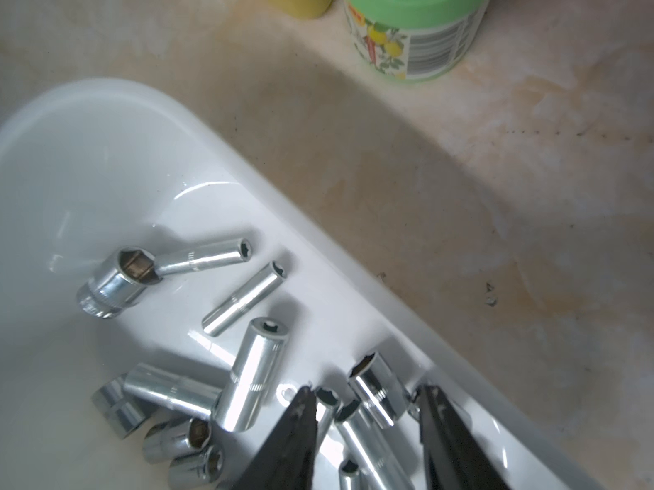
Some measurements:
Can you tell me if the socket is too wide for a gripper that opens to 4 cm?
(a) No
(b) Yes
(a)
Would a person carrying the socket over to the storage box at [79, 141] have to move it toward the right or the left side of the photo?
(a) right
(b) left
(b)
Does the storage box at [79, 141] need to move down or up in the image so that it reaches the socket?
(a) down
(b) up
(a)
